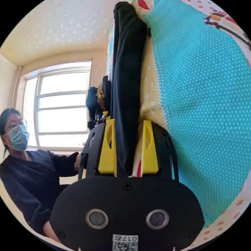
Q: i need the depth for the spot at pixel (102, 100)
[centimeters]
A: 55.1 centimeters.
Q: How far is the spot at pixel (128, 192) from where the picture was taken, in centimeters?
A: 4.2 centimeters.
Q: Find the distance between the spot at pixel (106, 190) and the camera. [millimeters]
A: 43 millimeters.
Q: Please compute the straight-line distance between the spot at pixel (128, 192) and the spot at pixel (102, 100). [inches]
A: 22.7 inches.
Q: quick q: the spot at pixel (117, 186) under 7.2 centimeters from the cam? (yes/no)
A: Yes.
